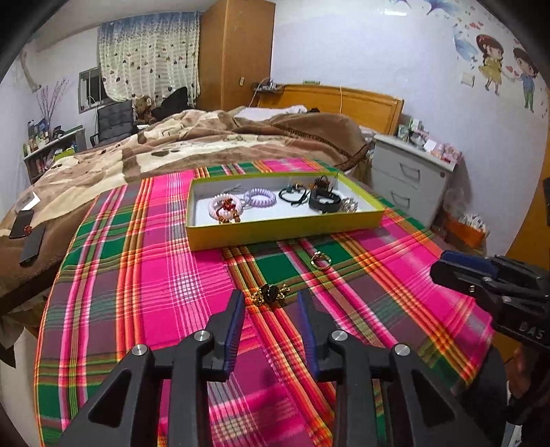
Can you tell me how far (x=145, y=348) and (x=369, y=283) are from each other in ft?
0.718

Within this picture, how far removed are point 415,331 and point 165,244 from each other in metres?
0.303

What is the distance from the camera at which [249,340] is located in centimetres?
15.8

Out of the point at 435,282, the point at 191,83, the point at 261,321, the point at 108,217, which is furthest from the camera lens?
the point at 191,83

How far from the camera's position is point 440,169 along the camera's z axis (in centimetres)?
64.1

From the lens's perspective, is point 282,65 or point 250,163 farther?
point 282,65

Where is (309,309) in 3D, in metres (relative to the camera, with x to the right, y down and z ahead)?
(0.018, 0.034, 0.098)

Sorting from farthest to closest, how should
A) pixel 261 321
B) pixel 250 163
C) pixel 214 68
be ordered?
pixel 214 68 > pixel 250 163 > pixel 261 321

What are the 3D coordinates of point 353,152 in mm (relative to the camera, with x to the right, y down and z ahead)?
(364, -395, 845)

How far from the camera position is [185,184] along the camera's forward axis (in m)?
0.391

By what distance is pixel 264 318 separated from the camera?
176 millimetres

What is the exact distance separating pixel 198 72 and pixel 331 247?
2772 millimetres

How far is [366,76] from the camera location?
1051 mm

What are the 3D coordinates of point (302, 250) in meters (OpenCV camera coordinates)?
(0.036, 0.012, 0.253)

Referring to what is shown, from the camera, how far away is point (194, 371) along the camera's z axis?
0.056 metres

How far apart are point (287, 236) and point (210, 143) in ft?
2.728

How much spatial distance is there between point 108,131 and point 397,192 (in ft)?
8.863

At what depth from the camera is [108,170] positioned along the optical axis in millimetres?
591

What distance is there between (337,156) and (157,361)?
0.922m

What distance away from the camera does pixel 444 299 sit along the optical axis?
0.191 meters

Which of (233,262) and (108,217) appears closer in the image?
(233,262)

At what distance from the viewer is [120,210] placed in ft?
0.995

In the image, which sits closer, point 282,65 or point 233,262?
point 233,262
